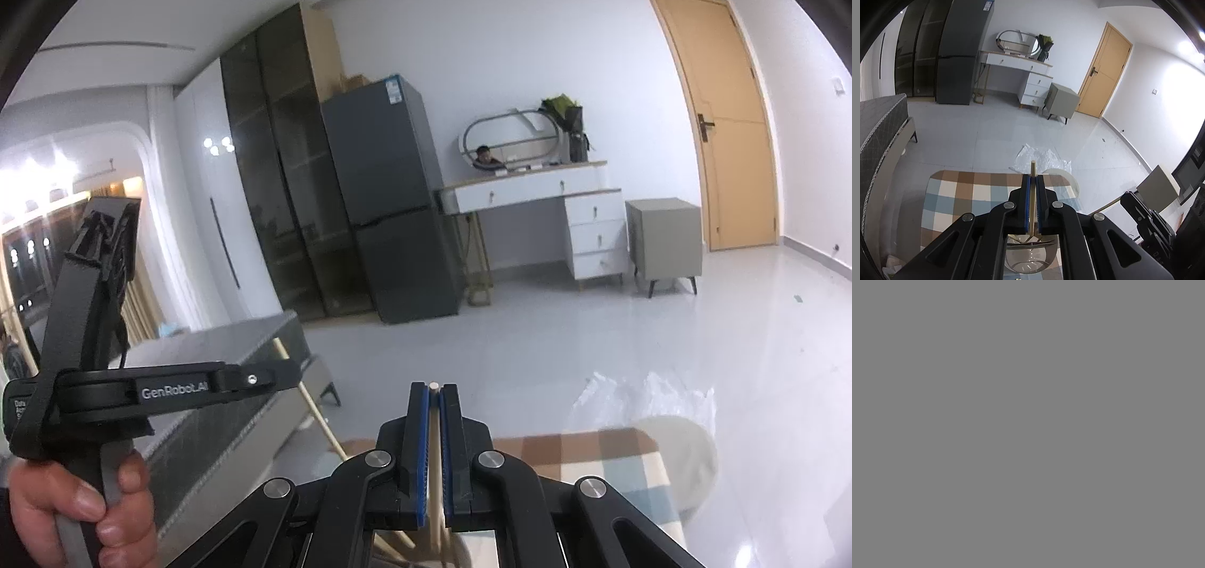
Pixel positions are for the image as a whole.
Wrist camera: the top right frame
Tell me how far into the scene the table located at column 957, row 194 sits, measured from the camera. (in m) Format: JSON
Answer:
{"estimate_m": 0.38}
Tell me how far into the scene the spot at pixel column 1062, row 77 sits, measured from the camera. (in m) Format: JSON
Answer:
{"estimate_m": 2.07}
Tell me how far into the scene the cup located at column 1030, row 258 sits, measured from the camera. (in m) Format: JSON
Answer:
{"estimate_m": 0.26}
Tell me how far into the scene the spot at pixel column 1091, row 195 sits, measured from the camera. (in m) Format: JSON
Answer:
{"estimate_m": 1.01}
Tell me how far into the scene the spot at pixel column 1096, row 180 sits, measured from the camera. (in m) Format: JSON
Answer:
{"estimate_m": 1.17}
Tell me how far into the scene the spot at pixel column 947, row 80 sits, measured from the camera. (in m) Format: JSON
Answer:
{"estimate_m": 1.21}
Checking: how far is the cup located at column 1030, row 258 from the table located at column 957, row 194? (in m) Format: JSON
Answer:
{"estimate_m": 0.31}
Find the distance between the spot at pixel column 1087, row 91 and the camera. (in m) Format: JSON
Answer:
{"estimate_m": 2.37}
